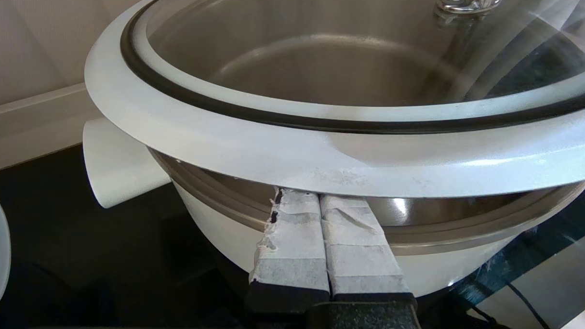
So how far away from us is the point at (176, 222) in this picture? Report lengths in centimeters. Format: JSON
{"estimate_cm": 27.6}
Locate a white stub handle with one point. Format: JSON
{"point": [118, 165]}
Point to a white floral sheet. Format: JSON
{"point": null}
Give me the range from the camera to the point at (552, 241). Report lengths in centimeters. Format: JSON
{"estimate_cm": 26.7}
